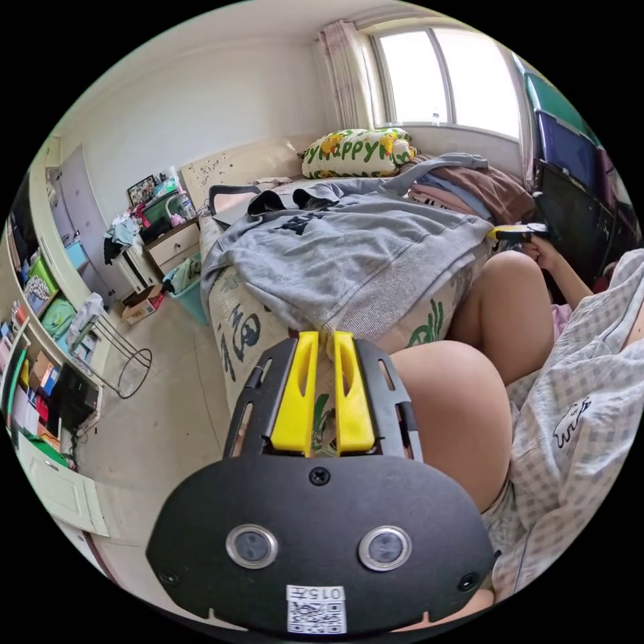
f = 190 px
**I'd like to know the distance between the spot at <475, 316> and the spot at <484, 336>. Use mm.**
48 mm.

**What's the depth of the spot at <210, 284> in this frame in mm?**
382 mm.

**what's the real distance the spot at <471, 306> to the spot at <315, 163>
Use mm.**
1945 mm.

